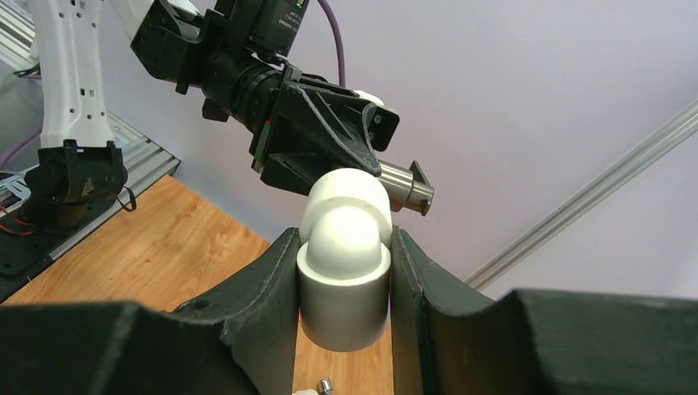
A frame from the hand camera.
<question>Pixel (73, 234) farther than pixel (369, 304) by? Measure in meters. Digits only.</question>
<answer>0.38</answer>
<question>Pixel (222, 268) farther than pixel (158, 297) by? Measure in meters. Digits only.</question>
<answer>0.12</answer>
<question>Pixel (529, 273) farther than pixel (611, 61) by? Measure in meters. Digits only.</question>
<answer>0.15</answer>
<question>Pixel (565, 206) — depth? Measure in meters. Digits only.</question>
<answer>0.77</answer>
